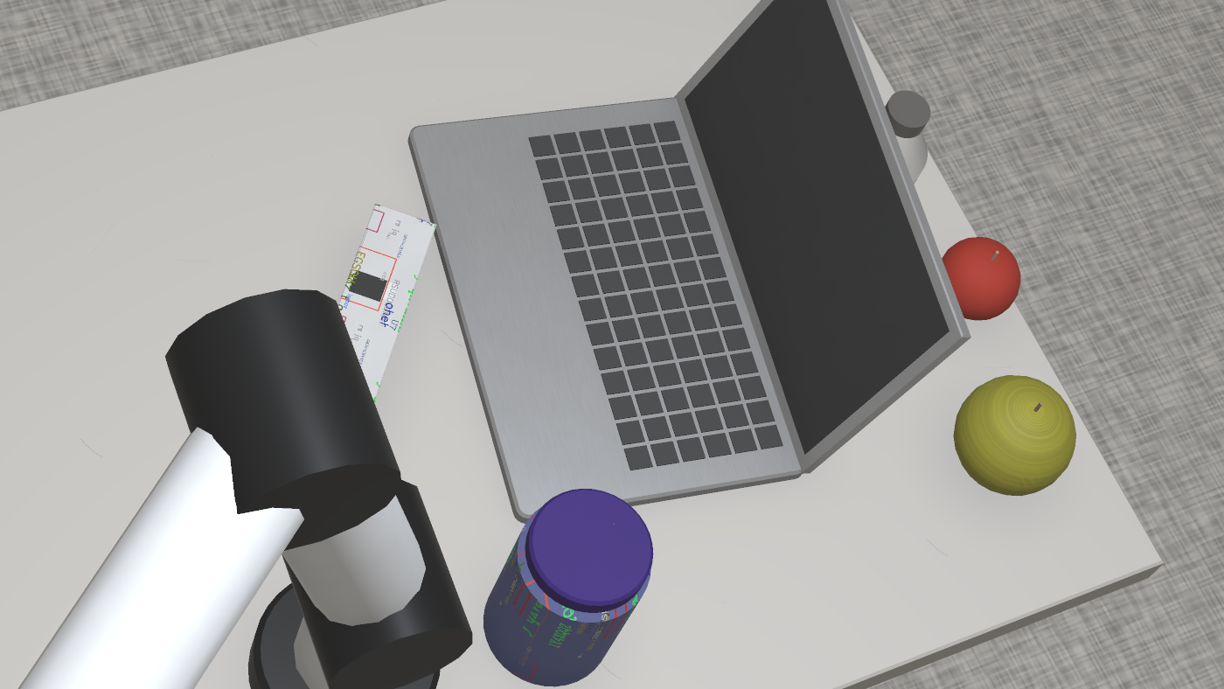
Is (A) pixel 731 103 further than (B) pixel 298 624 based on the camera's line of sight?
Yes

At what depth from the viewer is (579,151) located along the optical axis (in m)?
1.836

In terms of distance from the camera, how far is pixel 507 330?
5.753 feet

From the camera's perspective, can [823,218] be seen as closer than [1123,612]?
Yes

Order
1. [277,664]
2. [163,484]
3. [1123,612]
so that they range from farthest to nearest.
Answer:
[1123,612] → [277,664] → [163,484]

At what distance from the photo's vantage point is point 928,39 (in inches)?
125.21

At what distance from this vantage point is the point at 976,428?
1.751 metres

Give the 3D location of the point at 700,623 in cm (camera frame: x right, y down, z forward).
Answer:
(5.8, 18.2, 169.7)

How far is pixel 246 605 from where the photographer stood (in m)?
1.220

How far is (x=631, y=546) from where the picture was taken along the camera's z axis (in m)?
1.562

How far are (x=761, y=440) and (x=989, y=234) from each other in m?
1.361

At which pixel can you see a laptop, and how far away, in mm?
(691, 270), 1810 mm

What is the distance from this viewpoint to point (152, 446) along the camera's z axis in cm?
166.5

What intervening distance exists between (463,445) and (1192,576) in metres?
1.413

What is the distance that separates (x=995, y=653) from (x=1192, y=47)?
91.2 cm

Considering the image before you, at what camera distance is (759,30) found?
1.795 metres

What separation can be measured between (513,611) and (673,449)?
20.4cm

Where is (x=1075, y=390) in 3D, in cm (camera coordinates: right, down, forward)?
(53.3, 5.3, 298.4)
